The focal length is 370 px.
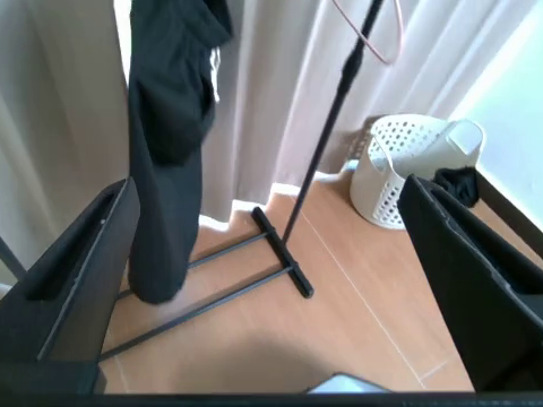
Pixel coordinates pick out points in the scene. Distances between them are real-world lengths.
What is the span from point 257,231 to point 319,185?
381mm

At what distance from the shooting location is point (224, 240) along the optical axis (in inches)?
55.43

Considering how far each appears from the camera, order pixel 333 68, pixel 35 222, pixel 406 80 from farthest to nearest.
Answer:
1. pixel 406 80
2. pixel 333 68
3. pixel 35 222

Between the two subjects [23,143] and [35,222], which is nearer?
[23,143]

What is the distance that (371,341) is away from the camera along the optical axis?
126.7 cm

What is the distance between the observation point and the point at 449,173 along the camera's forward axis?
1.359 m

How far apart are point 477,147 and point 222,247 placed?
3.300 ft

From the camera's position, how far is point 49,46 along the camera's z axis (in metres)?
0.638

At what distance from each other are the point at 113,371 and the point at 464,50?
1593mm

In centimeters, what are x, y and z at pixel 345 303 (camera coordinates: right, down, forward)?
(25.7, 35.4, 133.4)

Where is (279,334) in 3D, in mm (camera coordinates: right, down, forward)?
(24, 431, 1227)

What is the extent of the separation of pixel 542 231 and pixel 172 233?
161.9cm

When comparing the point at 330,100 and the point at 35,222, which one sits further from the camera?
the point at 330,100

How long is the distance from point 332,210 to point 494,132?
763mm

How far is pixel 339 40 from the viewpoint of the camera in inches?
41.24

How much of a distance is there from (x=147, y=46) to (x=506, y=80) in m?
1.593

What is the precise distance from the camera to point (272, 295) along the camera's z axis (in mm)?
1305

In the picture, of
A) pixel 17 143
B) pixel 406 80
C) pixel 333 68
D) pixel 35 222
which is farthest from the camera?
pixel 406 80

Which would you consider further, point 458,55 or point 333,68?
point 458,55

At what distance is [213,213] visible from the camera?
4.495 ft

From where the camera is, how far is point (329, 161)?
1578 millimetres

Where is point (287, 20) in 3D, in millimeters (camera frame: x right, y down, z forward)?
(36, -431, 877)

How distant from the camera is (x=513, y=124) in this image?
1.555 meters
